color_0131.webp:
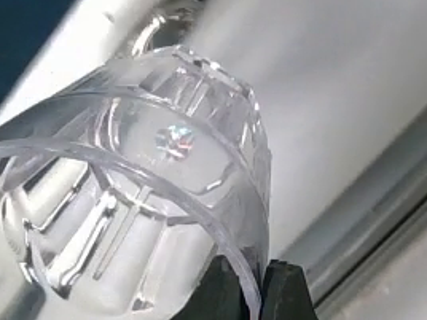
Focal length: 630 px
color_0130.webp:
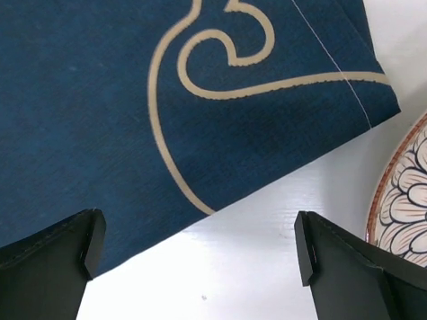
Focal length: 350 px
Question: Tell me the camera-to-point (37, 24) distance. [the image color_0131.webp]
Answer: 10.8 inches

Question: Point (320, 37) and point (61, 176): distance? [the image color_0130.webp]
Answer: 7.0 inches

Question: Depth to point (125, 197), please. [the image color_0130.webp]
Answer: 8.9 inches

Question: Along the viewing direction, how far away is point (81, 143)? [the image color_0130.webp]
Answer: 8.6 inches

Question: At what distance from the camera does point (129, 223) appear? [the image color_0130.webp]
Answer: 9.1 inches

